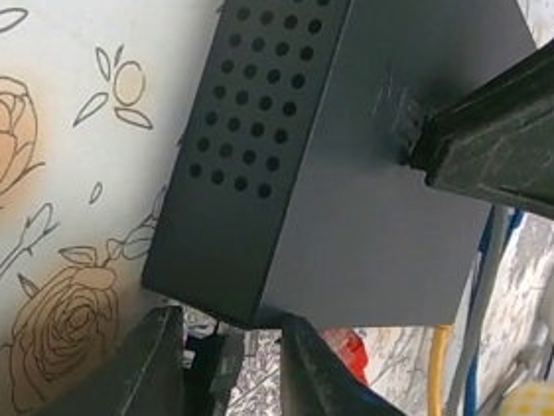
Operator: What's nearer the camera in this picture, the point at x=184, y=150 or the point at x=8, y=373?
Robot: point at x=8, y=373
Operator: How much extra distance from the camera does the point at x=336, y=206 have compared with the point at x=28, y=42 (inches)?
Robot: 1.8
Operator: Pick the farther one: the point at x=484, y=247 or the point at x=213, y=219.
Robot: point at x=484, y=247
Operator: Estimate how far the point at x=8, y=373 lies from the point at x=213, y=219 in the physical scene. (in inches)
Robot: 1.7
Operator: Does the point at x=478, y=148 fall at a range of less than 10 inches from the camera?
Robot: Yes
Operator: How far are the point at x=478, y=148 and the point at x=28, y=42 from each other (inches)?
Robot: 4.2
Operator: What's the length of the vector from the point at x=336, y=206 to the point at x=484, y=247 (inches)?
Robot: 9.9
